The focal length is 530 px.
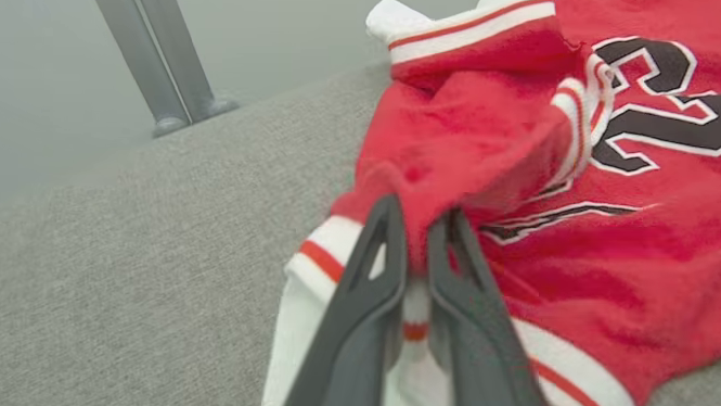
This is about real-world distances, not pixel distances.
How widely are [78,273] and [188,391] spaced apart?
95 millimetres

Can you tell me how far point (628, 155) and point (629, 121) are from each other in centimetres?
2.3

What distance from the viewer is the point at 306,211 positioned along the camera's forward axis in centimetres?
24.8

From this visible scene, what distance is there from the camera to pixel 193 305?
0.214 m

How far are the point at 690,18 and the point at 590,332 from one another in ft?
0.802

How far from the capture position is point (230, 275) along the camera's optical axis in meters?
0.224

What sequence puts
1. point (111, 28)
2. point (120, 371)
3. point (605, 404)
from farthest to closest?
point (111, 28), point (120, 371), point (605, 404)

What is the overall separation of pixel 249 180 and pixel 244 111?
0.110 metres

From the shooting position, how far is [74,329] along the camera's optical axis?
217 millimetres

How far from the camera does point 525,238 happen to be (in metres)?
0.189

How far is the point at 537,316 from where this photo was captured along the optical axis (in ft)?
0.519

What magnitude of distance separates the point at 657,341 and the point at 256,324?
13.6 centimetres

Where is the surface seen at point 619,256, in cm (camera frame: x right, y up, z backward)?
(9.1, -1.9, -18.0)

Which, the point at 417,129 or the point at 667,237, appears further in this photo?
the point at 417,129

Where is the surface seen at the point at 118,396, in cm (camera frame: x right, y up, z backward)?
(-8.3, -6.7, -18.9)

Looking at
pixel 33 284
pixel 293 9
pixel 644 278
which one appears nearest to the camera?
pixel 644 278

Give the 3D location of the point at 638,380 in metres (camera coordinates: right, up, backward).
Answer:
(0.081, -0.052, -0.149)

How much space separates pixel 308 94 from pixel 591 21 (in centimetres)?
18.7

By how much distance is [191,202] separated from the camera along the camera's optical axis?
0.271 metres

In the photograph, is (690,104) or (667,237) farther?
(690,104)

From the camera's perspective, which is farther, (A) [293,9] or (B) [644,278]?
(A) [293,9]

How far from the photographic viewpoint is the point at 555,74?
0.854ft

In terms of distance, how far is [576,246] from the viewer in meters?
0.186
